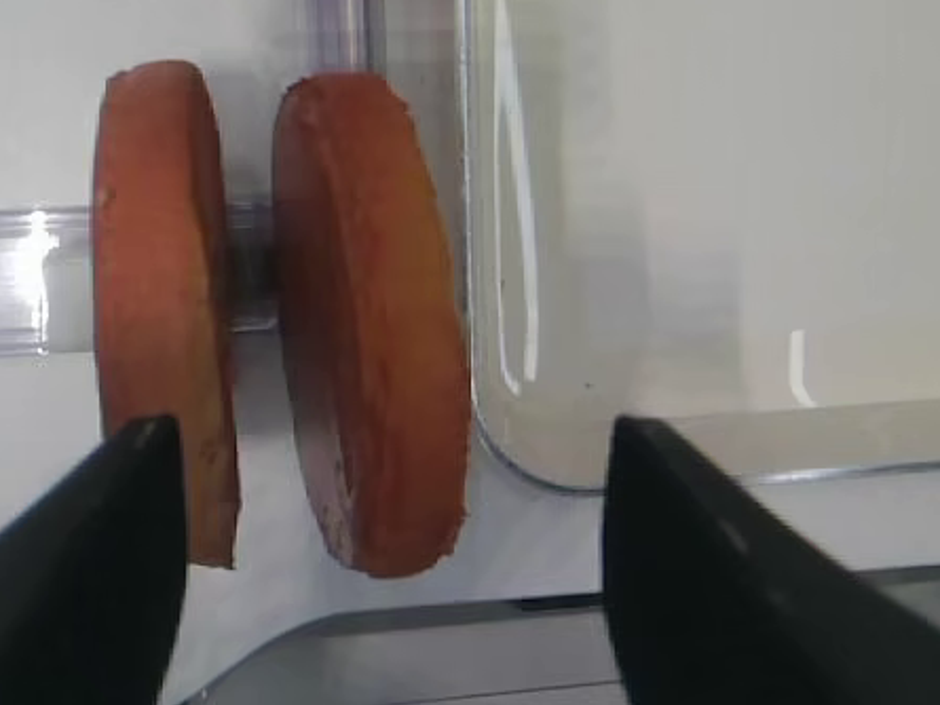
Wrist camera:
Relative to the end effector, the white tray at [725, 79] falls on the right.
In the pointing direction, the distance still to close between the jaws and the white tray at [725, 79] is 15 cm.
